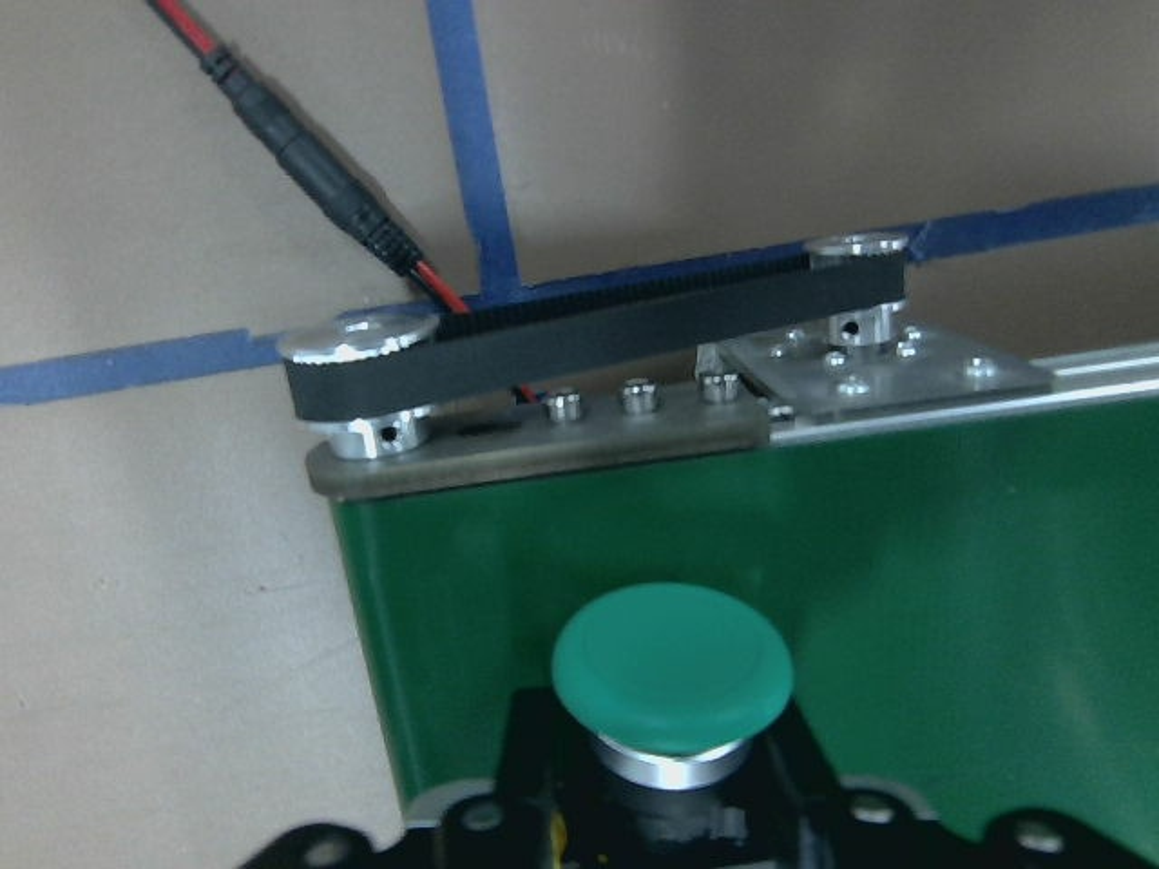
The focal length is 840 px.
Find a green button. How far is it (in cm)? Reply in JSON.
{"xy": [670, 668], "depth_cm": 13.3}
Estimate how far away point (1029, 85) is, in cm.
20.3
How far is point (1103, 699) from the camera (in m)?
0.175
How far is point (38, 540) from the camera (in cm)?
21.8
